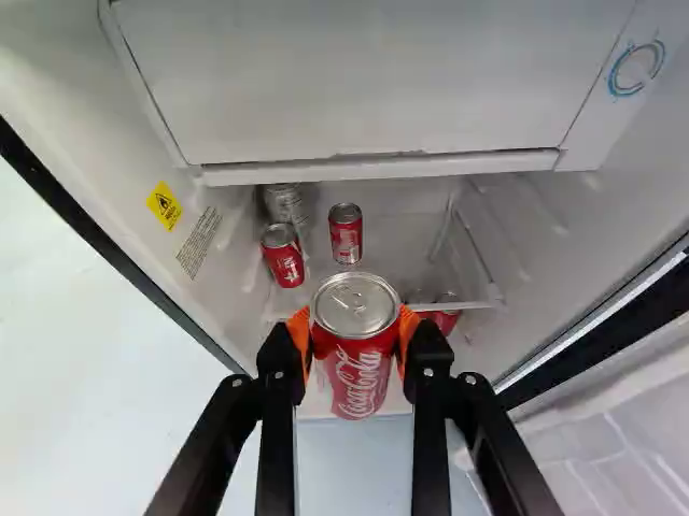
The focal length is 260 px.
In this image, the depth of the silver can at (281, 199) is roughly 0.395 m.
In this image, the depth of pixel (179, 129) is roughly 0.198 m.
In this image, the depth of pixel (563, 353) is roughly 0.303 m.
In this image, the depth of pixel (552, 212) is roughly 0.302 m.
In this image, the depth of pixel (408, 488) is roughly 0.562 m.
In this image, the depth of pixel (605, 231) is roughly 0.242 m.
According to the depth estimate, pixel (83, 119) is 0.136 m from the camera.
